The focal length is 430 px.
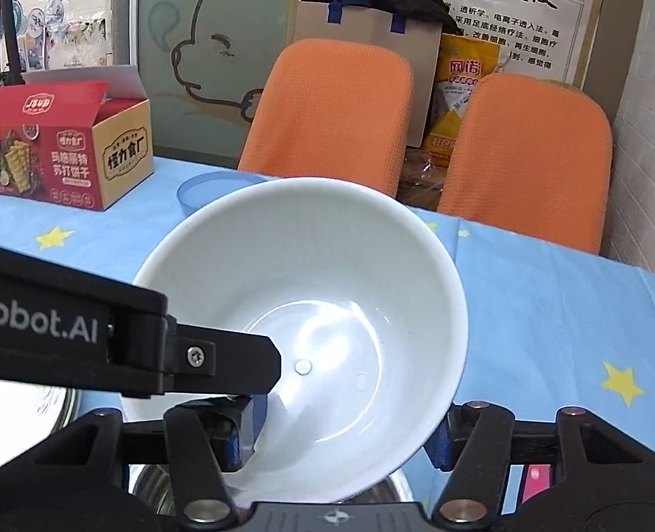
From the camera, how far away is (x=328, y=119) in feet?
3.005

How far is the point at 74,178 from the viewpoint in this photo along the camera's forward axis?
1.491 feet

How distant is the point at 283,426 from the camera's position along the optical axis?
13.6 centimetres

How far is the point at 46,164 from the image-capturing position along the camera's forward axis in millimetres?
450

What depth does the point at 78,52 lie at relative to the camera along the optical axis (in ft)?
5.164

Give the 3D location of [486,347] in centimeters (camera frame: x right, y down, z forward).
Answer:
(13.2, 6.7, 34.3)

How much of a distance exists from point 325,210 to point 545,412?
0.254m

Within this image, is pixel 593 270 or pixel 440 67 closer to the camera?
pixel 593 270

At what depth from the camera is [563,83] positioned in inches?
43.50

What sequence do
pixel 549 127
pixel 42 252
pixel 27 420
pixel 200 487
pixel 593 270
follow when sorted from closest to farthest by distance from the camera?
pixel 200 487, pixel 27 420, pixel 42 252, pixel 593 270, pixel 549 127

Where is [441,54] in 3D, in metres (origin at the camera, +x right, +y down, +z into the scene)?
(0.325, -0.613, 1.127)

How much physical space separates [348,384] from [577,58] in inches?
53.85

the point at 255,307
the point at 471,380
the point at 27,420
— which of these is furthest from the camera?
the point at 471,380

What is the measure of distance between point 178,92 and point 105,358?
1742mm

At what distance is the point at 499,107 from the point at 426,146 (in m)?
0.370

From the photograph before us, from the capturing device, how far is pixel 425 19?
3.314 ft

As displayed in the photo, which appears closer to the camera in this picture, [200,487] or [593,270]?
[200,487]

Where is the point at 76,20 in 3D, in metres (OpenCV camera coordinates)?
(-1.127, -1.101, 1.493)

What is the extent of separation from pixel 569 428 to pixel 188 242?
12.7cm

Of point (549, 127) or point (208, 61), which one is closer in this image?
point (549, 127)

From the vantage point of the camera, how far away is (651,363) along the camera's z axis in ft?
1.092

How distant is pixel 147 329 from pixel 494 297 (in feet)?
1.243

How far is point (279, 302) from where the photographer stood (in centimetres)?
15.9
